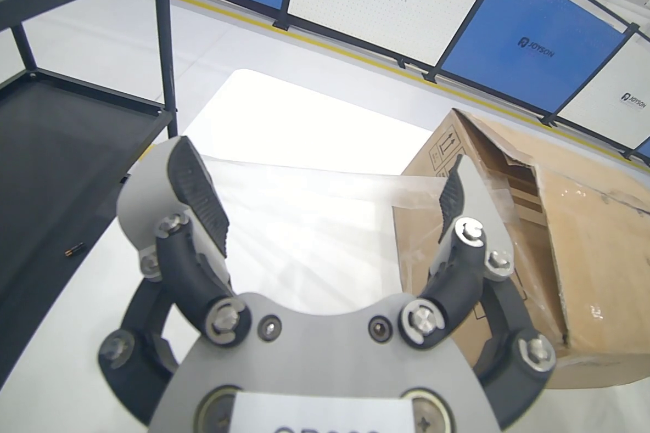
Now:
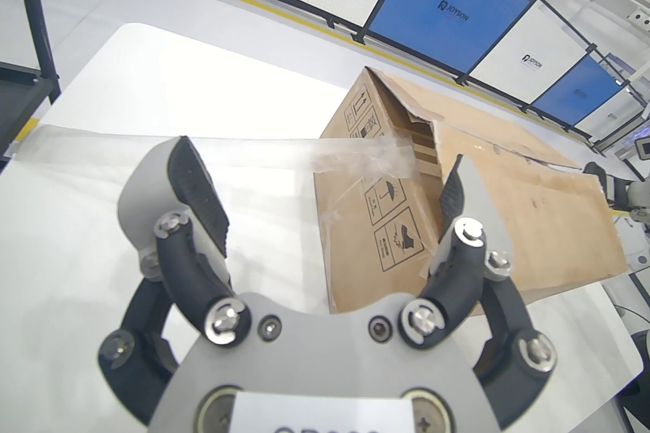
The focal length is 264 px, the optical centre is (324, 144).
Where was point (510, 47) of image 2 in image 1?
[606, 85]
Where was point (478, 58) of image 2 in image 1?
[568, 97]
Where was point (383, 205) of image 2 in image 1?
hidden
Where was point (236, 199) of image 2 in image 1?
[320, 227]
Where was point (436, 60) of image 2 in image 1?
[518, 99]
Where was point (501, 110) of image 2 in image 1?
[599, 155]
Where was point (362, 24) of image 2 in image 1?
[433, 64]
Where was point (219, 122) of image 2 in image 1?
[306, 154]
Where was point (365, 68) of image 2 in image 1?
[452, 109]
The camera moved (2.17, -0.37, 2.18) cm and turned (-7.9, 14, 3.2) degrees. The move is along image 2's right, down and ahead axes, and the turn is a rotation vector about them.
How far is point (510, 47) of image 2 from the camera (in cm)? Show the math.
Match in image 1: (606, 85)
Lens distortion: too large to triangulate
Depth by eye ≈ 280.3 cm
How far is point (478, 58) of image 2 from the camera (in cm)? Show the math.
Match in image 1: (568, 97)
Lens distortion: too large to triangulate
Depth by eye ≈ 289.4 cm
